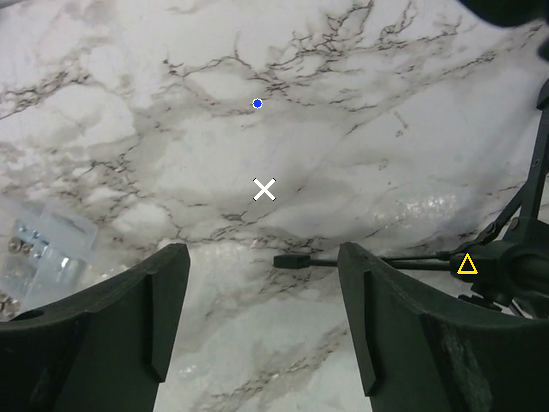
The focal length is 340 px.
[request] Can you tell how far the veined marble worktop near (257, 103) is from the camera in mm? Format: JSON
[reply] {"value_mm": 229}
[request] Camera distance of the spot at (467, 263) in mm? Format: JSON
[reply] {"value_mm": 147}
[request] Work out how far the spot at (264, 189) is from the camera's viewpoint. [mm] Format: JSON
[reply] {"value_mm": 226}
